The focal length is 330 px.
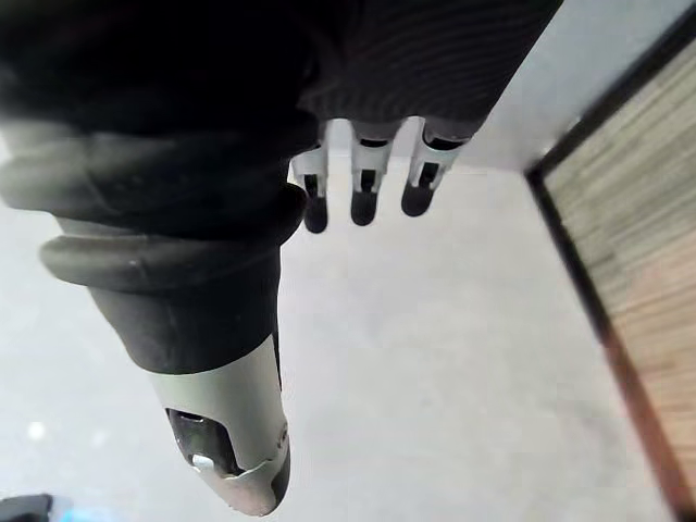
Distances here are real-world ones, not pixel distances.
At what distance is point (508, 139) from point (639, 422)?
57.5cm

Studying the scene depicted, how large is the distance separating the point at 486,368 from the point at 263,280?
0.614 meters

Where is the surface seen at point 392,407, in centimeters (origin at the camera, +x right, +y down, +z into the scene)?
(8.3, 21.3, 51.4)

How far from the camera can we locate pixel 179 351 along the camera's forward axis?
6.6cm

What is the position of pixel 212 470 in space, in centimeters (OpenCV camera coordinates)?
(-3.4, 5.3, 8.8)

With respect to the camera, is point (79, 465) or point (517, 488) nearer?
point (79, 465)

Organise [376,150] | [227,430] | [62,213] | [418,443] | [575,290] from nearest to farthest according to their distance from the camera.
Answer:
[62,213] → [227,430] → [376,150] → [418,443] → [575,290]

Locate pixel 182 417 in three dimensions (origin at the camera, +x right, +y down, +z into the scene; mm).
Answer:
(-37, 34, 77)

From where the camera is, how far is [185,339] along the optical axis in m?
0.065

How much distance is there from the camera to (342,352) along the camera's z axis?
0.527 meters

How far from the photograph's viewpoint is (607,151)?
588 mm

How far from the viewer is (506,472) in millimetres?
520

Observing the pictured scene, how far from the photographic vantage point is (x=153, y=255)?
2.06 inches

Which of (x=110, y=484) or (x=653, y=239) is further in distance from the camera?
(x=653, y=239)

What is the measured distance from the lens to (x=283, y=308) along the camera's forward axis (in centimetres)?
53.0

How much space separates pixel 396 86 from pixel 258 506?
0.406 feet

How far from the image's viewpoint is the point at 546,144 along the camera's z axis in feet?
2.387

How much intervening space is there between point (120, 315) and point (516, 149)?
858mm

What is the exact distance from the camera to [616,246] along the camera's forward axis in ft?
1.850

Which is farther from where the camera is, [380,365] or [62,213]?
[380,365]

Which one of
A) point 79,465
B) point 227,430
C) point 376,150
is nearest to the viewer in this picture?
point 227,430

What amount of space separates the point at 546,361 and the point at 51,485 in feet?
2.558

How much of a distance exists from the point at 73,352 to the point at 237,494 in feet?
1.525
